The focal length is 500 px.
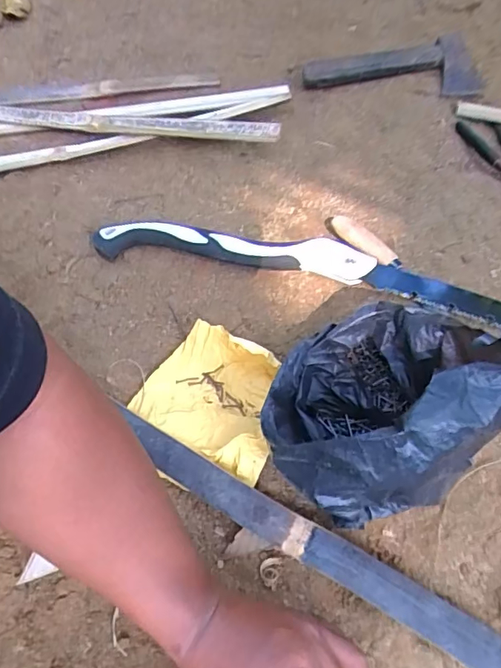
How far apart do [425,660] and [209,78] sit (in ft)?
2.690

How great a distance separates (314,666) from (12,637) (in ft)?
0.811

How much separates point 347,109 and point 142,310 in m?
0.446

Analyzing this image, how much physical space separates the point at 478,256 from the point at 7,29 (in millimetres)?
972

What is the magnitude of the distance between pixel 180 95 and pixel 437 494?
69.6 centimetres

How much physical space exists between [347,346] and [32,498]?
11.33 inches

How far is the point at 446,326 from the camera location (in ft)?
1.274

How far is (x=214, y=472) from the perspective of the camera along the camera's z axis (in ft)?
1.429

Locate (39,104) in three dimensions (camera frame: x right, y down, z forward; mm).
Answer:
(-328, -357, 804)

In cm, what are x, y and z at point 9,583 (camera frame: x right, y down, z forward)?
(-20.3, 21.1, 40.9)

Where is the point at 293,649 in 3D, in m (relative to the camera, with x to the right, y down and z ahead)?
(0.027, 0.200, 0.304)

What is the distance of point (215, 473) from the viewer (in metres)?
0.435

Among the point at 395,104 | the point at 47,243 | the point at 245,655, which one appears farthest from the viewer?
the point at 395,104

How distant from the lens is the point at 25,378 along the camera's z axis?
226 millimetres

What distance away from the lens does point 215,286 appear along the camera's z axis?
23.56 inches

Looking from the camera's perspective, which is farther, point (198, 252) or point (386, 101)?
point (386, 101)

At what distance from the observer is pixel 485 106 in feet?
2.420

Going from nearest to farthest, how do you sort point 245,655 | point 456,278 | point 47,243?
point 245,655 < point 456,278 < point 47,243

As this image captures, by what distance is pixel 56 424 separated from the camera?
0.242 metres

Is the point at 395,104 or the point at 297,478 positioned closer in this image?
the point at 297,478

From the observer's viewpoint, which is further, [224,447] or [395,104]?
[395,104]

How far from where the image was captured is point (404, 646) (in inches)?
13.94

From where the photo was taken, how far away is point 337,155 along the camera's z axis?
2.376 ft
